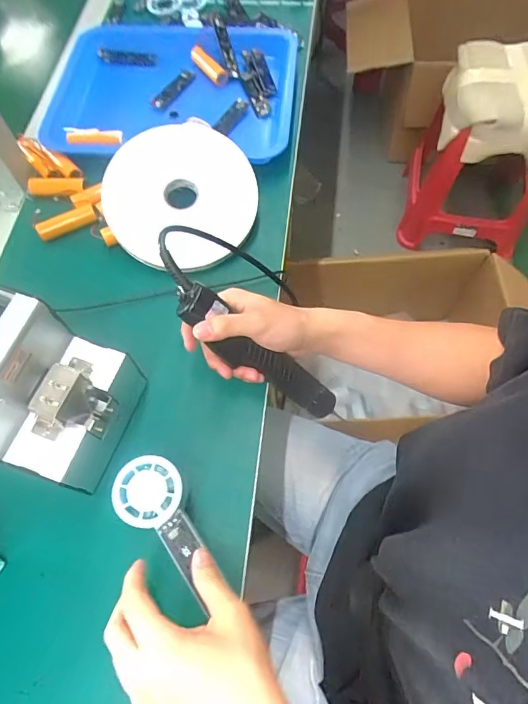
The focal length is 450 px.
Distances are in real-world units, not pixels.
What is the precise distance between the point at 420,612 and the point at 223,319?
0.883 ft

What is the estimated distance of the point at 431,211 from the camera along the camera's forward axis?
139.0cm

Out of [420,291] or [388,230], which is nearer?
[420,291]

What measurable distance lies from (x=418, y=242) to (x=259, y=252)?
3.492 ft

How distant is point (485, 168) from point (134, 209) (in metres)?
1.066

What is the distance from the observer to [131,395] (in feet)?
1.487

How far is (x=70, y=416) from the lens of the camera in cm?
38.0

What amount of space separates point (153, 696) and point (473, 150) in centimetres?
124.9

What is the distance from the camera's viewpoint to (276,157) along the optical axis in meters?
0.563

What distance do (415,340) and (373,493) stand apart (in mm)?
194

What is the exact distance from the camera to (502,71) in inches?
42.16

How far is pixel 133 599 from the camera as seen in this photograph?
32.4cm

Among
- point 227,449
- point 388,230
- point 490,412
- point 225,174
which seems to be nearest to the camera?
point 490,412

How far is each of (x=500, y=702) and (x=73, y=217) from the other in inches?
23.40

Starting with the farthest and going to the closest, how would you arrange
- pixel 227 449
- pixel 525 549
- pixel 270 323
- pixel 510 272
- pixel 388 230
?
1. pixel 388 230
2. pixel 510 272
3. pixel 227 449
4. pixel 270 323
5. pixel 525 549

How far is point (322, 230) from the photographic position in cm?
151.7

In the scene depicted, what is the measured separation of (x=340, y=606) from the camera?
48.0 cm

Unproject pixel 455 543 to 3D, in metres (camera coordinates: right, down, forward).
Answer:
(0.127, 0.127, 0.301)

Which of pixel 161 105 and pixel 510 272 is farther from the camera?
pixel 510 272

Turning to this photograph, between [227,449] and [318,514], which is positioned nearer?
[227,449]

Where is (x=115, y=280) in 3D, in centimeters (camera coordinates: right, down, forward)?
(-17.4, -8.4, 53.0)

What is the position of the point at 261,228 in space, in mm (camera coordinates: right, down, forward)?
(-3, -150, 547)

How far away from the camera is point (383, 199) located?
1479mm
